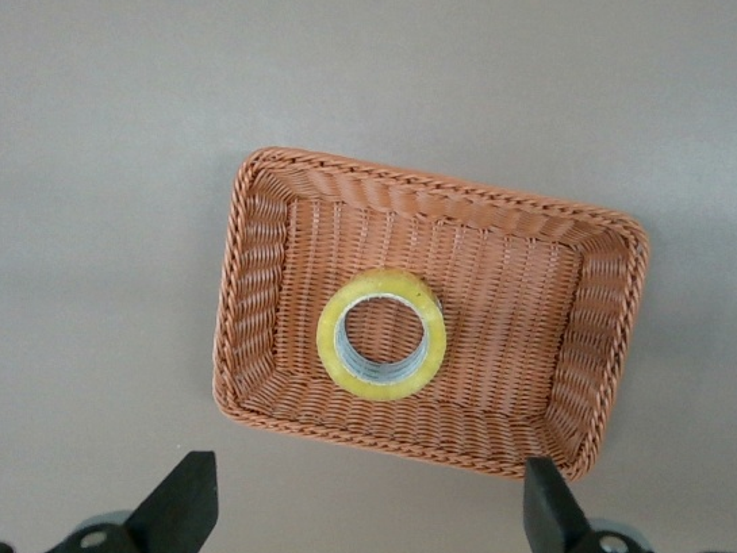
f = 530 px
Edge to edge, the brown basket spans two hundred forty-one millimetres.
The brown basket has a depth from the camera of four hundred eighty-seven millimetres.
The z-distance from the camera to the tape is four hundred sixty-three millimetres.
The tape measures one hundred eleven millimetres across.
